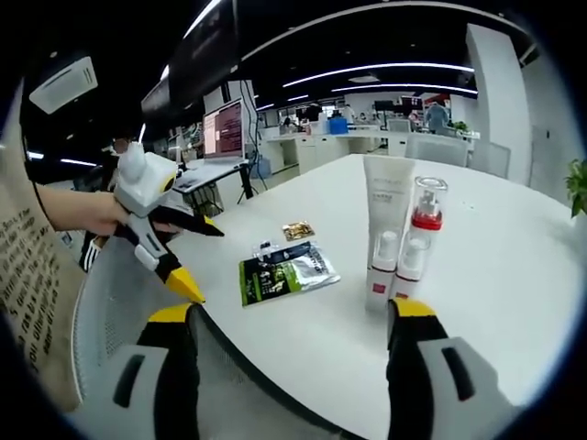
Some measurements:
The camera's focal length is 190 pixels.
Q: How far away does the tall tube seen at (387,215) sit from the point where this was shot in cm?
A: Roughly 20.4 cm from the viewpoint.
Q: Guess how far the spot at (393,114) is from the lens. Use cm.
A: Roughly 370.9 cm from the viewpoint.
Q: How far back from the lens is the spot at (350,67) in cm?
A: Close to 337.5 cm.
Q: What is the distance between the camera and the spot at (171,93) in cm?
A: Close to 66.1 cm.
